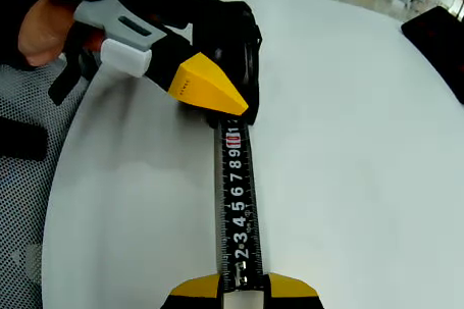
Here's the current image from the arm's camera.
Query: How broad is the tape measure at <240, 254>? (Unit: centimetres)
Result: 2.3 cm
